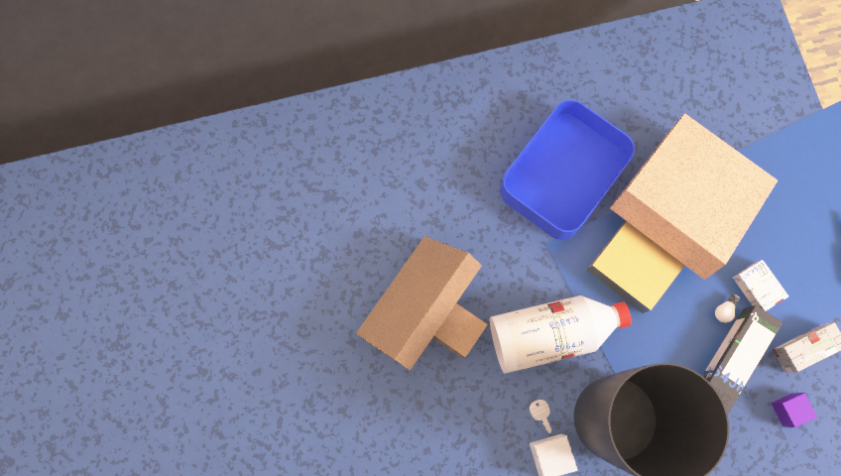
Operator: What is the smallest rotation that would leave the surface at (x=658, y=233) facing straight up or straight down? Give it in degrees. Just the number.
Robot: 72
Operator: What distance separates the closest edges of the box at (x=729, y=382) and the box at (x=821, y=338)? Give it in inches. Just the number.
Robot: 0.7
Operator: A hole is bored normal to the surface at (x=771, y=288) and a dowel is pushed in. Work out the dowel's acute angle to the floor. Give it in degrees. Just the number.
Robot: 90
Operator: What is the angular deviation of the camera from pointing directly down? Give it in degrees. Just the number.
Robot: 12
